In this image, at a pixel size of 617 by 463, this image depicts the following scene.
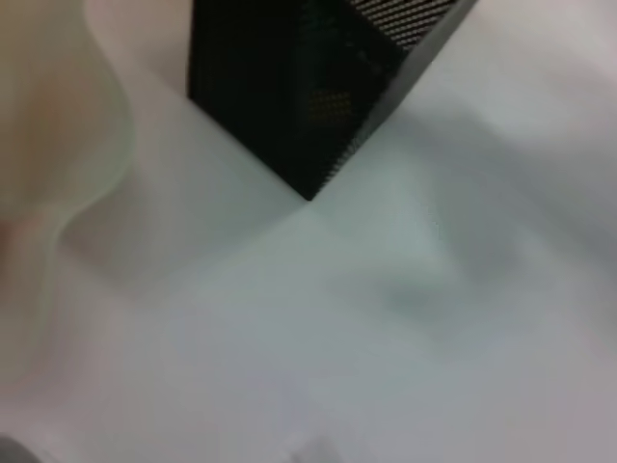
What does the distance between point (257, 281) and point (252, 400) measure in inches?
1.82

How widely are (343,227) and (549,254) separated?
9.8 centimetres

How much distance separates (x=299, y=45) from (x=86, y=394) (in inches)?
5.54

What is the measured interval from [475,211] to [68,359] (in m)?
0.182

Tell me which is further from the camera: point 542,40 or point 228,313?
point 542,40

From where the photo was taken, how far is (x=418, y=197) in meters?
0.266

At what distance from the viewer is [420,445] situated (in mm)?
232

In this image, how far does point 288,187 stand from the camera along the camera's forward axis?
25.3 centimetres

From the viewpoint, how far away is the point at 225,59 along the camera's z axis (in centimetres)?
21.4

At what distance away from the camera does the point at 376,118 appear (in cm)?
21.5

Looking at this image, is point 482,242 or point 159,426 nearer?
point 159,426

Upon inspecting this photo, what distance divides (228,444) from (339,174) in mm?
121

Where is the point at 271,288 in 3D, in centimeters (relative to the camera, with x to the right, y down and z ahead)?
(-1.2, 2.2, 23.7)

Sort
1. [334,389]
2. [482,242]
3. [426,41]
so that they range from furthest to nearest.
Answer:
[482,242]
[334,389]
[426,41]

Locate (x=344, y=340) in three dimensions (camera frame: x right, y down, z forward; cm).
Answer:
(1.7, 4.3, 23.8)

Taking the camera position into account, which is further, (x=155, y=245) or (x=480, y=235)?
(x=480, y=235)

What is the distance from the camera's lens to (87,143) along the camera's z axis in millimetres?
201

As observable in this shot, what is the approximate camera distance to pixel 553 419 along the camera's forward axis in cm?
24.8

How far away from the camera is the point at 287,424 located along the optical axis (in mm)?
223

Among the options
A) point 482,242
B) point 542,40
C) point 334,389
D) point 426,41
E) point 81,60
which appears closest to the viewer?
point 426,41

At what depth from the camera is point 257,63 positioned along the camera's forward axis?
0.665ft

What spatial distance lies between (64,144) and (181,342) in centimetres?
8.4

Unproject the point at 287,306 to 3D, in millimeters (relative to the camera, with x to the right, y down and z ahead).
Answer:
(-6, 29, 237)
